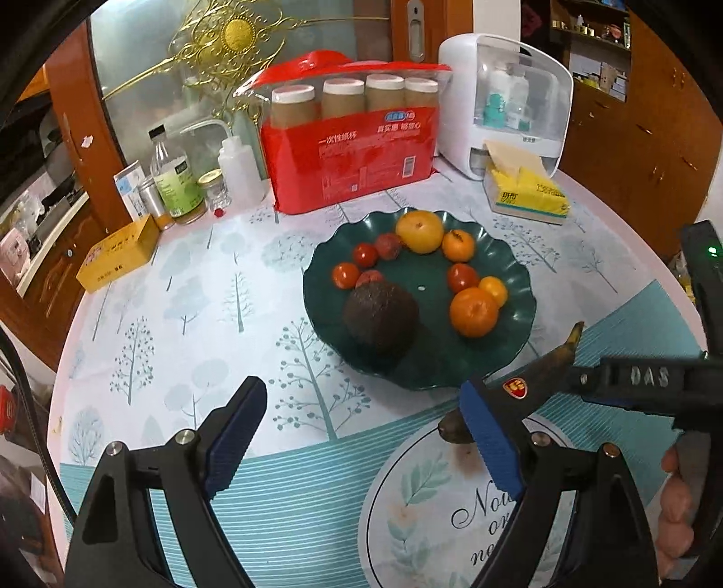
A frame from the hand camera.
Question: From where this photo was taken, how far away is the spot at pixel (195, 344) in centimeters? Round it. Digits only.
Answer: 26

Question: Please report the distance between the lens and the spot at pixel (412, 131). In centimeters, please. Round it. Digits only.
Answer: 35

Question: Looking at this photo, what's the depth of the spot at pixel (185, 400) in centimeters? Round it. Digits only.
Answer: 22

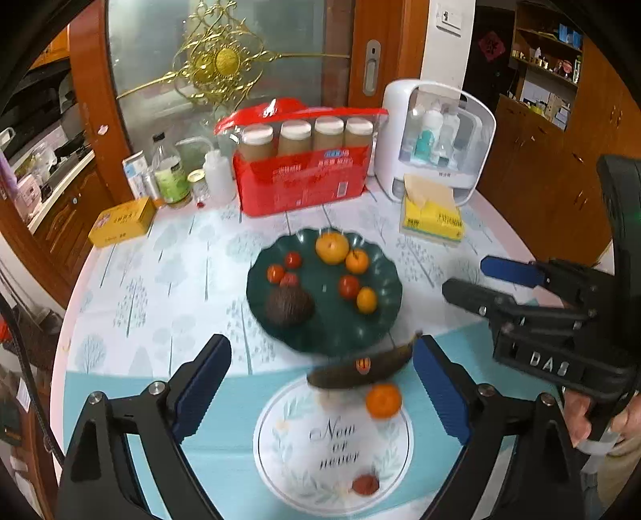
Question: From where this photo was taken, how far away is the spot at pixel (449, 451) in centimeters? Round it. Digits only.
Answer: 23

Question: Please report the distance between the lens and the spot at pixel (302, 284). In centimeters, please. Round it. Digits only.
Answer: 39

Question: Looking at this photo, what's the depth of the spot at pixel (158, 407) in centimeters? Round it. Digits only.
Answer: 6

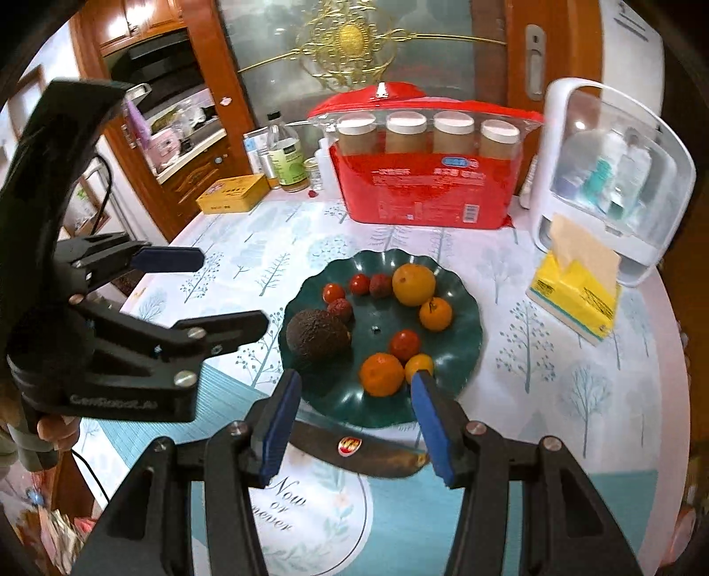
Question: From where this photo was taken, how far away is the spot at pixel (394, 254) in centimeters? Round it. Digits only.
Answer: 37

Question: Please report the distance between the lens and the spot at pixel (352, 130). In centimeters, please. Round it. Digits only.
Answer: 31

Question: Looking at this photo, what's the depth of the spot at pixel (241, 373) in centimeters? Round it. Digits only.
Answer: 32

